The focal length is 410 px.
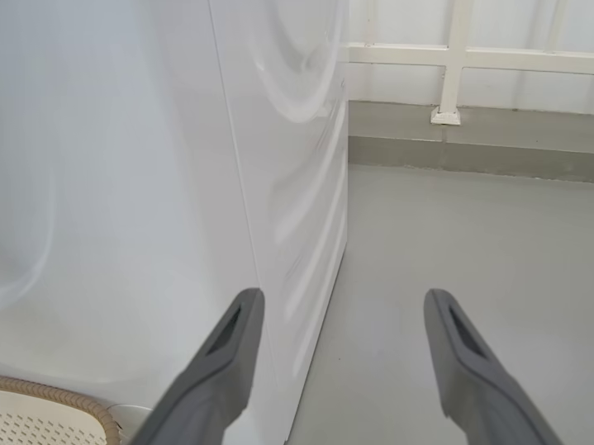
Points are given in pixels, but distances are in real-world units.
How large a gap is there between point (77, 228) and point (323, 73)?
27.3cm

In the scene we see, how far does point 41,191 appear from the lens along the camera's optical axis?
0.817 ft

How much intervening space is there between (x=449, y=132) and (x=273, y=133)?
76.7cm

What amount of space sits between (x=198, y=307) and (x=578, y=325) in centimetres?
55.6

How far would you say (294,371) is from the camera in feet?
1.41

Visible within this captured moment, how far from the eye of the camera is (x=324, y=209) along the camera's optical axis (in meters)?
0.49

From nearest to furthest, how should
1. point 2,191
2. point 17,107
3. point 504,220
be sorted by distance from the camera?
point 17,107 < point 2,191 < point 504,220

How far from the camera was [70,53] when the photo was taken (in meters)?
0.17

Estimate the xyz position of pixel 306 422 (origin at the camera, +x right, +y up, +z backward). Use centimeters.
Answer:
(1.0, -23.2, -46.3)

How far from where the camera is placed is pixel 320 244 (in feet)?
1.60

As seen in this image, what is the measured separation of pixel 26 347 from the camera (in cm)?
33.7

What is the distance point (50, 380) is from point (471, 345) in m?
0.39

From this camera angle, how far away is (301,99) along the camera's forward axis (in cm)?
34.2

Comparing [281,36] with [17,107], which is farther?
[281,36]

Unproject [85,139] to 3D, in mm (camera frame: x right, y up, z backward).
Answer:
(-97, 38, -195)

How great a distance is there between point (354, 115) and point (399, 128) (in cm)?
12.1

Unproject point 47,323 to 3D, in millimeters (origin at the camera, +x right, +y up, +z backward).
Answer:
(-182, -74, -305)

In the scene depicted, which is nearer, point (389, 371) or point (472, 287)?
point (389, 371)

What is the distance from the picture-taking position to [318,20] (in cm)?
36.3

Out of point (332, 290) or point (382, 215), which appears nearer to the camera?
point (332, 290)

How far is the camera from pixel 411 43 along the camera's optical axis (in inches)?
36.30

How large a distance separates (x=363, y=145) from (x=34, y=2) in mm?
841

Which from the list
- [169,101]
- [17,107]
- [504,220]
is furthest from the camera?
[504,220]
